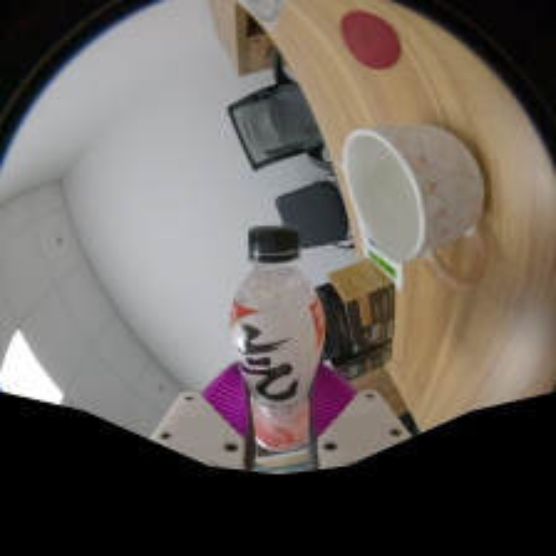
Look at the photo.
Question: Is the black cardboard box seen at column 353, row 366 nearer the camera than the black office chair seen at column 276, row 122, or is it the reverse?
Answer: Going with the black cardboard box.

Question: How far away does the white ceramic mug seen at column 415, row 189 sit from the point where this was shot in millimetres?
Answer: The camera is 80 millimeters from the white ceramic mug seen at column 415, row 189.

